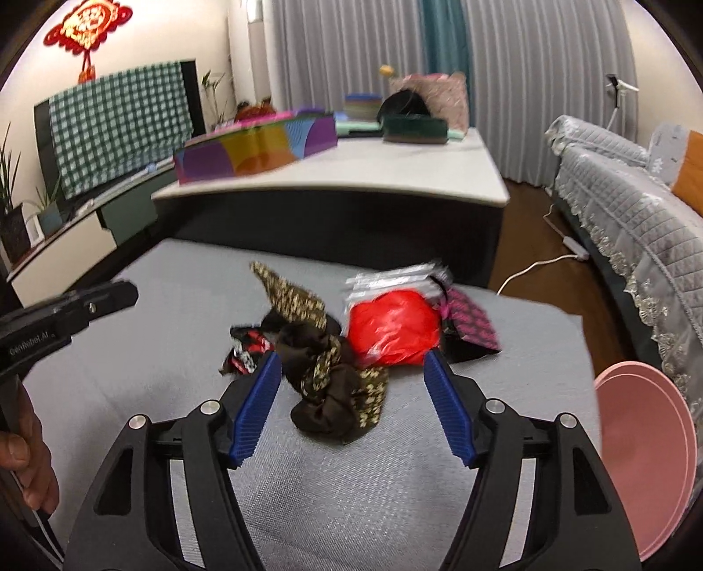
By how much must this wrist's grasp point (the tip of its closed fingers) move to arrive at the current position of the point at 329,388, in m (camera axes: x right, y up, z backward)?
(-0.014, -0.021, -0.020)

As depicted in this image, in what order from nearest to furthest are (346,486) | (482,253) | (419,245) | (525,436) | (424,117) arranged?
(525,436)
(346,486)
(482,253)
(419,245)
(424,117)

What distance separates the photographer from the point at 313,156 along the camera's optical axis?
41.7 centimetres

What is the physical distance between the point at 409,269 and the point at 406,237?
32 millimetres

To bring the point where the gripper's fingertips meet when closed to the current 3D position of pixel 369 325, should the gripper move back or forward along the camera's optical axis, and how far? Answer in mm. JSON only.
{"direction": "forward", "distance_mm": 77}

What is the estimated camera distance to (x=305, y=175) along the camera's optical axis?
11.87 inches

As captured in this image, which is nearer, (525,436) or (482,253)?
(525,436)

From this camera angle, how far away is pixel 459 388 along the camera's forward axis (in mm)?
83

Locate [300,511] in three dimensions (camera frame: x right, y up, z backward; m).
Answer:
(-0.030, -0.134, -0.119)

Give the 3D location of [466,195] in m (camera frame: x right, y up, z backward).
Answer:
(0.103, 0.083, -0.216)

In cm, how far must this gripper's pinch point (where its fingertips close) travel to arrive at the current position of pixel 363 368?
6.1

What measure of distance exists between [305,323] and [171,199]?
0.415 meters

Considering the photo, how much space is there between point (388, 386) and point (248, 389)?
0.128m

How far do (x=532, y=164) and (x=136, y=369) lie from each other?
2278 mm

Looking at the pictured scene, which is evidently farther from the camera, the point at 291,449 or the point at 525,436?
the point at 291,449

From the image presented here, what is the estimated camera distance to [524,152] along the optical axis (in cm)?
149.5

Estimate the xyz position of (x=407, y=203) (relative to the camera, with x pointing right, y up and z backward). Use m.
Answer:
(0.053, 0.080, -0.242)

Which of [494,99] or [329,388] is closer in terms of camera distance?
[329,388]

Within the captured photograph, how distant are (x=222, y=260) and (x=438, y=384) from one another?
13.87 inches

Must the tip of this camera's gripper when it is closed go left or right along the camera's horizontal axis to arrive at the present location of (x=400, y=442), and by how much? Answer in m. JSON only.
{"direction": "right", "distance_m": 0.031}

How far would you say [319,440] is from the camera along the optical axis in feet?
0.523

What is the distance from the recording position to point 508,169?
64.65 inches

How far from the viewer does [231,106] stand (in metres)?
1.557

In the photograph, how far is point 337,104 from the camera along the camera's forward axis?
5.927 feet

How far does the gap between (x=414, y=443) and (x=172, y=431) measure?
14.3 centimetres

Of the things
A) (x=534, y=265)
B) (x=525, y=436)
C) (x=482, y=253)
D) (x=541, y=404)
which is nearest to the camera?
(x=525, y=436)

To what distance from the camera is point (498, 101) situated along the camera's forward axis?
4.443 ft
